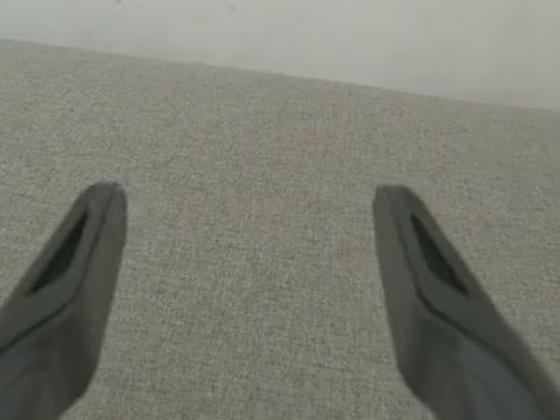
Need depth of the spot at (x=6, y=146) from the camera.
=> 36.1 centimeters
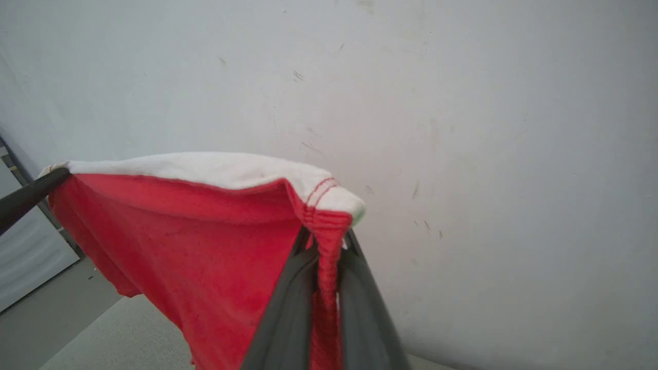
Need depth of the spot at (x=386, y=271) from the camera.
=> 43.6 centimeters
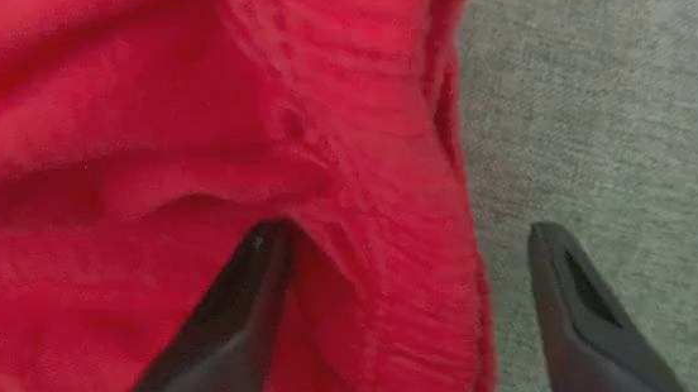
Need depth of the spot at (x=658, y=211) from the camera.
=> 11.1 centimeters
